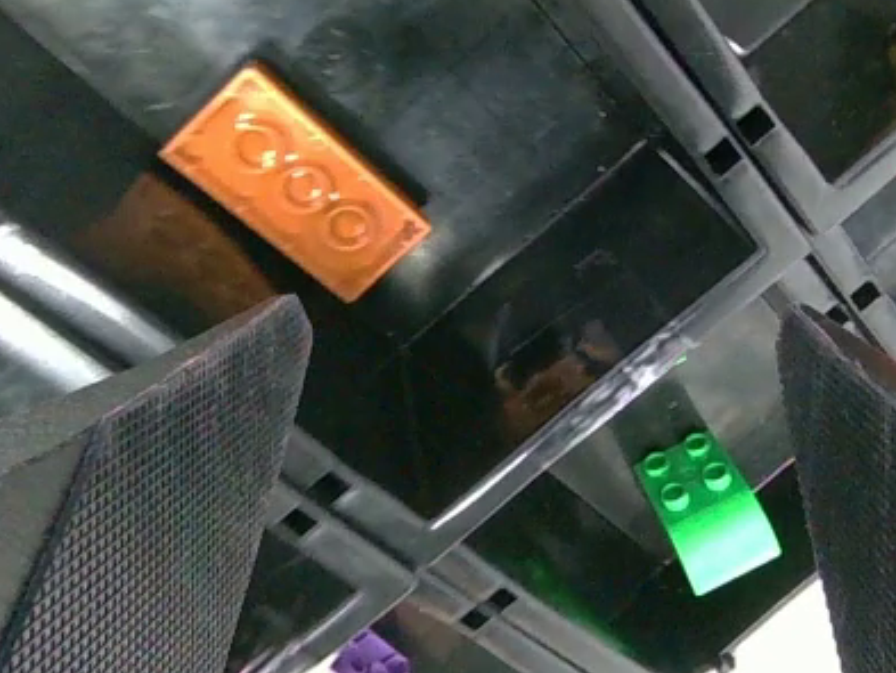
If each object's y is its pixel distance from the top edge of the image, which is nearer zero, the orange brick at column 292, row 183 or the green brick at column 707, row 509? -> the orange brick
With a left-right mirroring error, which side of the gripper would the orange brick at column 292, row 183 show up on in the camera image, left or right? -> right
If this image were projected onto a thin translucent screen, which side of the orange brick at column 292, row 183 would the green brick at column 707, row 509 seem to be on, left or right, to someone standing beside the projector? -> right
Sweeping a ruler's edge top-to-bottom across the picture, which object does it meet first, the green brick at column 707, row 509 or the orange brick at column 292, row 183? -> the orange brick
